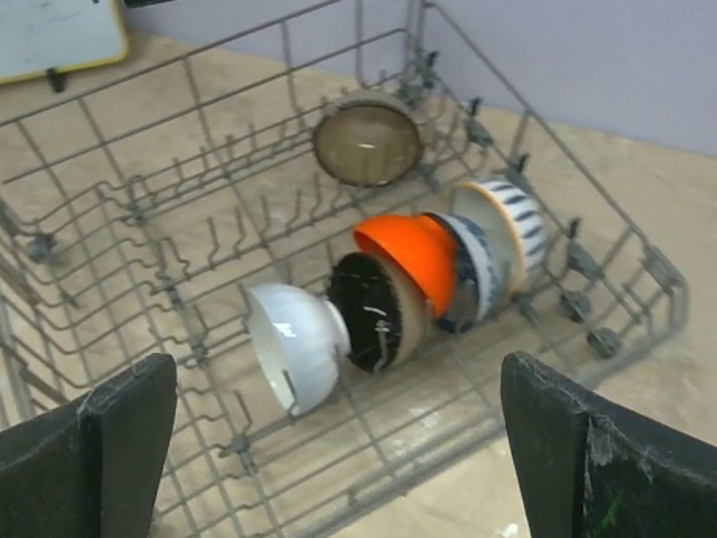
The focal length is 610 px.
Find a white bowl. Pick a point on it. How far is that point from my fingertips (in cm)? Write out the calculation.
Where the fingertips would meet: at (337, 364), depth ~ 15.0 cm
White bowl: at (293, 341), depth ~ 49.0 cm
Forward = object depth - fingertip depth = 49.0 - 15.0 = 34.0 cm
Right of the fingertips ~ -3.8 cm
Down from the fingertips ~ 1.8 cm
Distance = sqrt(forward**2 + right**2 + down**2) = sqrt(34.0**2 + (-3.8)**2 + 1.8**2) = 34.3 cm
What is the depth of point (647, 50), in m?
0.65
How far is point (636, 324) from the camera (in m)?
0.59
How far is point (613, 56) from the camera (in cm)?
66.8
